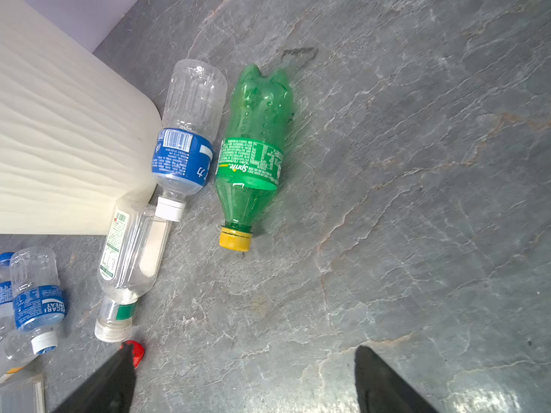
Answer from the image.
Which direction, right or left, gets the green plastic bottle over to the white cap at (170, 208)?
left

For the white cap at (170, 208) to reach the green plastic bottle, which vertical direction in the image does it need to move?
up

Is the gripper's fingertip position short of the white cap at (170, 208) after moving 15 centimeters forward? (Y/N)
Y

